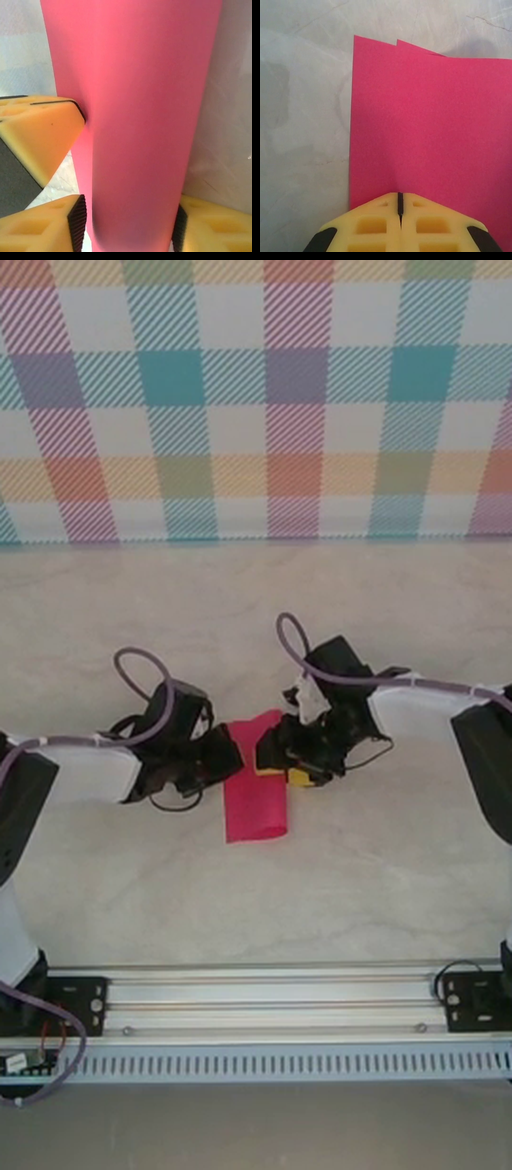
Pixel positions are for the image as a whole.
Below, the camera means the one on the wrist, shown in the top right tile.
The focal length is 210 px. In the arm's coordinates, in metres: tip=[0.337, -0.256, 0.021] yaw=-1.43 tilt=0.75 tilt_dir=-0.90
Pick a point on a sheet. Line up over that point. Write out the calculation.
Sheet: pixel (436, 126)
Spot straight below the gripper: (396, 202)
Error right in the image ≈ 0.020 m
Error up in the image ≈ 0.035 m
Image right, in the arm's axes = (cos(yaw), sin(yaw)) = (cos(-1.43), sin(-1.43)) = (0.140, -0.990)
Image up, in the arm's axes = (-sin(yaw), cos(yaw)) = (0.990, 0.140)
Move = error right × image right + error up × image up = 0.020 × (0.140, -0.990) + 0.035 × (0.990, 0.140) = (0.037, -0.015) m
New position = tip + move = (0.337, -0.256) + (0.037, -0.015) = (0.374, -0.271) m
Length of the move = √(0.037² + (-0.015)²) = 0.040 m
Already lined up (within 0.02 m)? 0.040 ≥ 0.02, so no
